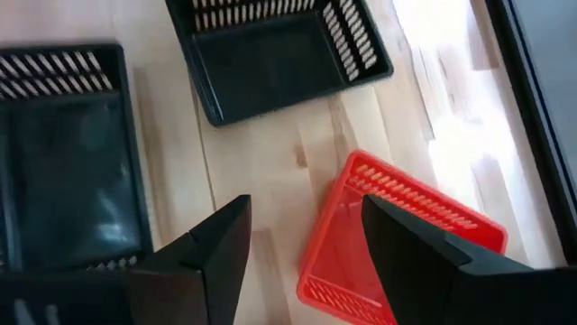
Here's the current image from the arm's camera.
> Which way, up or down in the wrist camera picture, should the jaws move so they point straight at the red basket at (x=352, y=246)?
down
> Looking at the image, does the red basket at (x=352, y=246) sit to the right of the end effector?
yes
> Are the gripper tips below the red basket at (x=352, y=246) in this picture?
no
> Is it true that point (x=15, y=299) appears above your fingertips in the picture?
no
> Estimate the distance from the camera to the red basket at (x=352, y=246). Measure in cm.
25.9 cm
